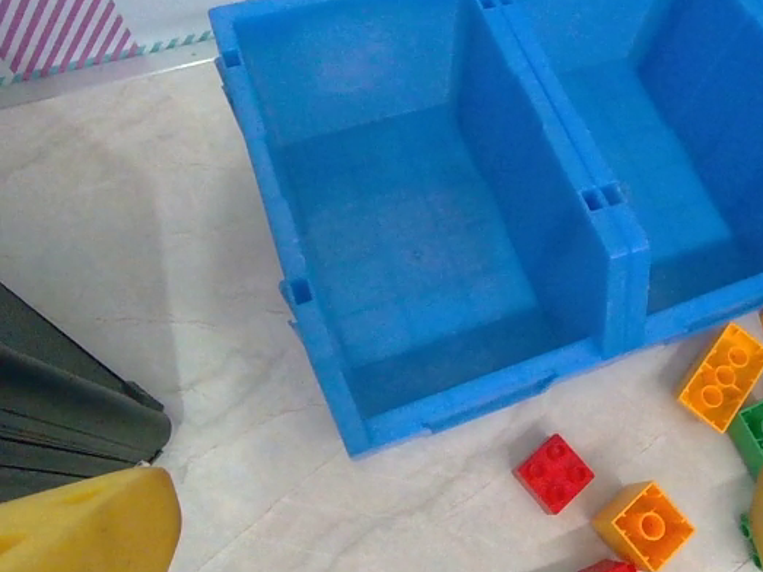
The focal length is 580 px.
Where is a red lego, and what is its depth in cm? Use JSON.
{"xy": [555, 472], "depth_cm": 31.6}
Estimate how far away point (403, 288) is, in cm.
36.5
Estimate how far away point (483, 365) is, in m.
0.350
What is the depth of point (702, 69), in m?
0.382
